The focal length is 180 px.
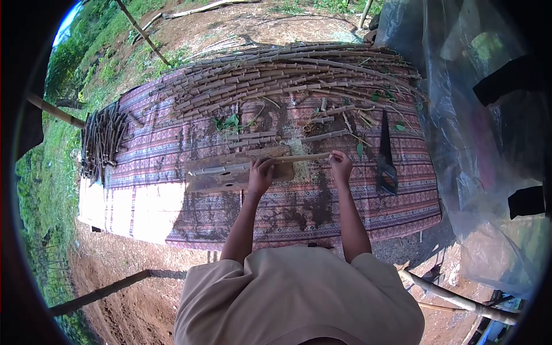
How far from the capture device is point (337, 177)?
530 mm

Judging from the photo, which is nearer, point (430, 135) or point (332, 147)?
point (332, 147)

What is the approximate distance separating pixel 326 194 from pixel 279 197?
0.168 metres

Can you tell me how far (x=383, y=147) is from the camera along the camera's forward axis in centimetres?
64.3

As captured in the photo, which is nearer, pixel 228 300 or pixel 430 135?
pixel 228 300

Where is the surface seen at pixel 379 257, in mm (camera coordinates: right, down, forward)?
(800, 691, 1252)

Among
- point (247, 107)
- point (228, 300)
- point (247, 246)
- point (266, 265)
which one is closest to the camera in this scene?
point (228, 300)

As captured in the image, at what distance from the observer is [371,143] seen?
65.7cm

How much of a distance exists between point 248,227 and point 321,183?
31.3cm

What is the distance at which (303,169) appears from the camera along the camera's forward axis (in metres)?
0.641

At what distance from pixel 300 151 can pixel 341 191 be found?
225mm

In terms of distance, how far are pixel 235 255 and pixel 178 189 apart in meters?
0.426

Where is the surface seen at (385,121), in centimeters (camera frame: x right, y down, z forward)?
(43.9, -24.3, 66.7)

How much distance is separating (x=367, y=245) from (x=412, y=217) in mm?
406

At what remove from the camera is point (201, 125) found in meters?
0.665

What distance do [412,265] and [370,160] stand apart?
1362 mm

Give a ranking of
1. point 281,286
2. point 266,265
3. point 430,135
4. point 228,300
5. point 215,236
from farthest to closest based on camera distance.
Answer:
point 430,135 → point 215,236 → point 266,265 → point 281,286 → point 228,300

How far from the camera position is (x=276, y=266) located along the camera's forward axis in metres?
0.330

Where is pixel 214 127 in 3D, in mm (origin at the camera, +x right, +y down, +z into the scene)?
(-293, -201, 660)

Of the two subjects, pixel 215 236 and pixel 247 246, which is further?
pixel 215 236

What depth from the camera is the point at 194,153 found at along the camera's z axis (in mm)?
652

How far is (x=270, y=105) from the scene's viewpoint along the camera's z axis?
2.211 feet

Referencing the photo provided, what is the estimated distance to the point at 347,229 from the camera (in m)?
0.442
